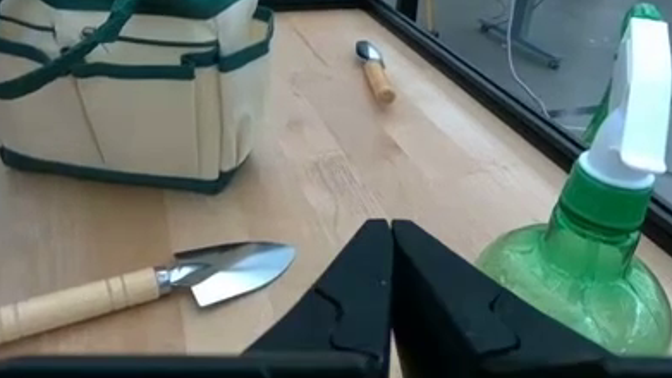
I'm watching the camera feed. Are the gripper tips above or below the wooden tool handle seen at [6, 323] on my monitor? The gripper tips appear above the wooden tool handle seen at [6, 323] in the photo.
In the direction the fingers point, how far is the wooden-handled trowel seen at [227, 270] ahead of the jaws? 17.3 centimetres in the pointing direction.
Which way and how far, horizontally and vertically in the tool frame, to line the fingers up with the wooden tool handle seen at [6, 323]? It's 16.5 centimetres to the left and 11.5 centimetres down.
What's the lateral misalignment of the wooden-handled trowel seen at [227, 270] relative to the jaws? Estimate: 7.0 centimetres to the left.
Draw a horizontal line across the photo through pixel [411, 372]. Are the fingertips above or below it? In the photo, the fingertips are above pixel [411, 372].
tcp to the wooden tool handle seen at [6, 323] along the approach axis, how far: About 11.7 centimetres along the axis.
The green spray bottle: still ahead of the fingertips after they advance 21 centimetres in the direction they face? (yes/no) No.
